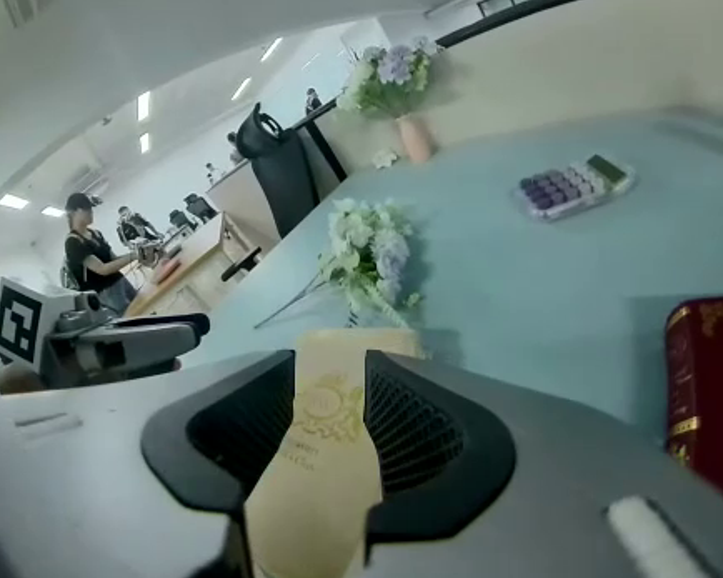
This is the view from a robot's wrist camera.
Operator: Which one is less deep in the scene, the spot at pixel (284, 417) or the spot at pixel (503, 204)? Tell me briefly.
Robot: The spot at pixel (284, 417) is closest.
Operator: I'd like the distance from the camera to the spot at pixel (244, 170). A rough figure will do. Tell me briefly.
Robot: Around 1241 millimetres.
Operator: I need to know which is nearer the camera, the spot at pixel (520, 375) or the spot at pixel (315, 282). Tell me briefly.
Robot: The spot at pixel (520, 375), by the look of it.
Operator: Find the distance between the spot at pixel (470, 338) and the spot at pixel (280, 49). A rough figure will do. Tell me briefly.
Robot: approx 6318 millimetres
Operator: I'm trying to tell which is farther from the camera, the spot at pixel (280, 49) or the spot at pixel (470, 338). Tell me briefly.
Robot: I'd go with the spot at pixel (280, 49).
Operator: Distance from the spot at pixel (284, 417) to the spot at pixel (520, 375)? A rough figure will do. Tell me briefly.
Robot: About 196 millimetres apart.
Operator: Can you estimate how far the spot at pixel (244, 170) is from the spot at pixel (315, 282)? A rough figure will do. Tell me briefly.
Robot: ~1203 millimetres
